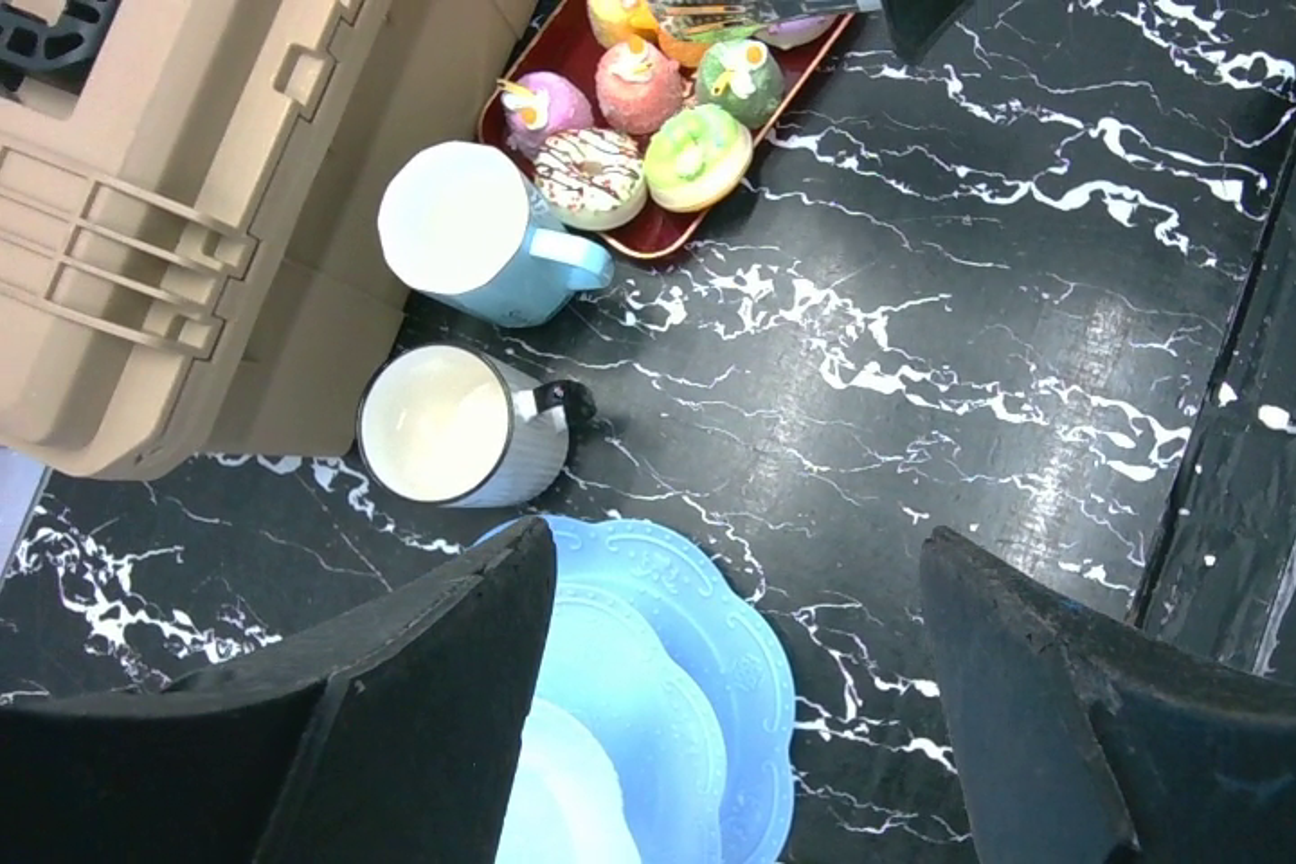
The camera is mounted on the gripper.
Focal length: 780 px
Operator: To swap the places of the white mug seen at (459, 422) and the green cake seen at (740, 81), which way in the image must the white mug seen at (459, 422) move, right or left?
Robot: right
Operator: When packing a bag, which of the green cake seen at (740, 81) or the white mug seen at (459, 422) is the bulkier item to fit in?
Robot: the white mug
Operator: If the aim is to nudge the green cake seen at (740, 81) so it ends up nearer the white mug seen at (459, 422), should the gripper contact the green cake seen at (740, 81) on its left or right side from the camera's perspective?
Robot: right
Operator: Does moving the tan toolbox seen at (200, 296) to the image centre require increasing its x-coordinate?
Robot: yes
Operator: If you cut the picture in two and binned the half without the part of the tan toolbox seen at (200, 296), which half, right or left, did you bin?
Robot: right
